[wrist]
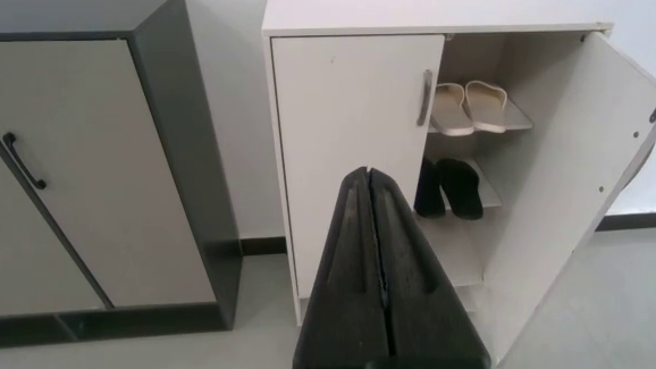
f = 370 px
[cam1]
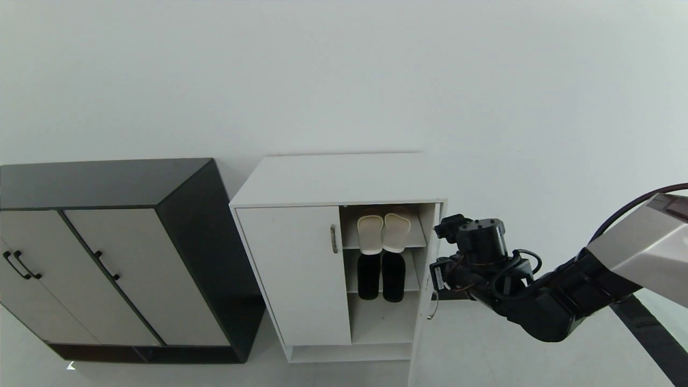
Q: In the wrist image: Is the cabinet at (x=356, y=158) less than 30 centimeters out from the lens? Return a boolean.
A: false
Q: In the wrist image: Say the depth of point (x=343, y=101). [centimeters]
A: 59.3 centimeters
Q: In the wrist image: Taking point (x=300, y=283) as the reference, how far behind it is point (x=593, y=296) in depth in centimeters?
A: 19.6 centimeters
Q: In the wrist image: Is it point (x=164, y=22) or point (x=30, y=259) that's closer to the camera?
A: point (x=164, y=22)
